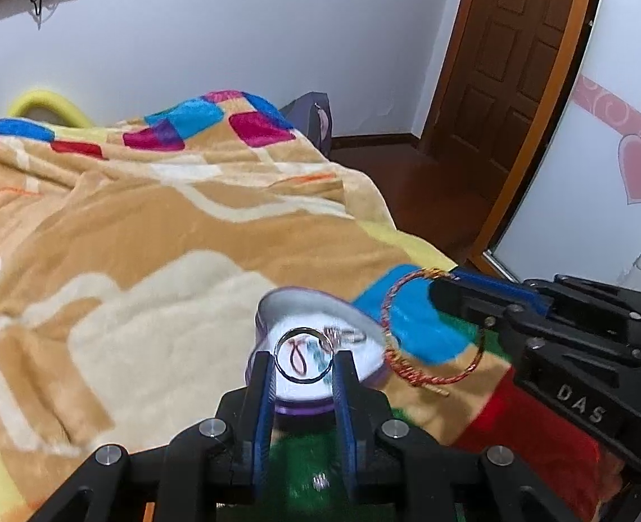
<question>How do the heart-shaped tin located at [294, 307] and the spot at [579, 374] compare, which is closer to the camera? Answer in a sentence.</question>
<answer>Of the heart-shaped tin located at [294, 307] and the spot at [579, 374], the one in front from the camera's view is the spot at [579, 374].</answer>
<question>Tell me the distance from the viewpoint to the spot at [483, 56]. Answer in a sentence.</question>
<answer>The picture puts the spot at [483, 56] at a depth of 153.4 cm.</answer>
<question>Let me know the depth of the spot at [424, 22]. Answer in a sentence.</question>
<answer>Looking through the camera, the spot at [424, 22] is about 159.3 cm away.</answer>
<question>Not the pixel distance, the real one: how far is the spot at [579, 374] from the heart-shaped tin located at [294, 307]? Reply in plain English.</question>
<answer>Straight-line distance, the spot at [579, 374] to the heart-shaped tin located at [294, 307]: 19.4 cm.</answer>
